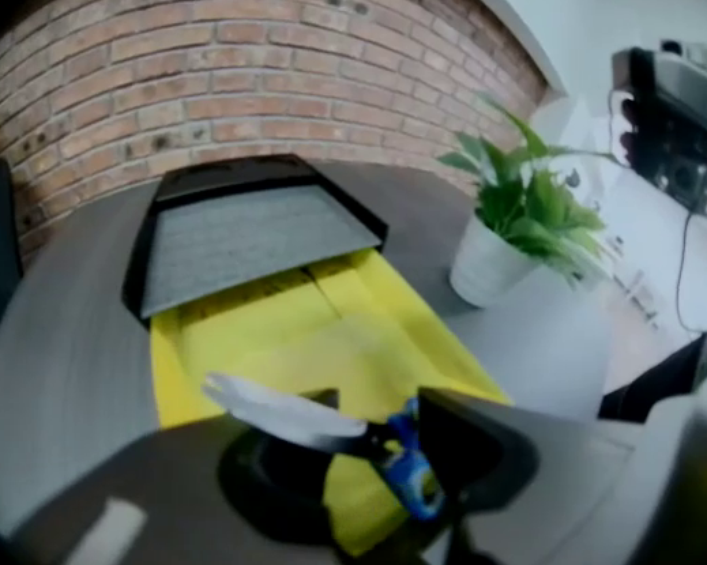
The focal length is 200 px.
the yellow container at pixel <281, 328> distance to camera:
0.17 m
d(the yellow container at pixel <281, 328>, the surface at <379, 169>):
0.58 m
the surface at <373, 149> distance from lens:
0.59 m
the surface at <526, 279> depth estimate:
0.30 m
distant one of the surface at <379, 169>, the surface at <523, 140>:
the surface at <523, 140>
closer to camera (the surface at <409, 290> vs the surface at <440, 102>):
the surface at <409, 290>
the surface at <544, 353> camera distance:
0.19 m
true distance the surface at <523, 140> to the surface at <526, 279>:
1.11 m
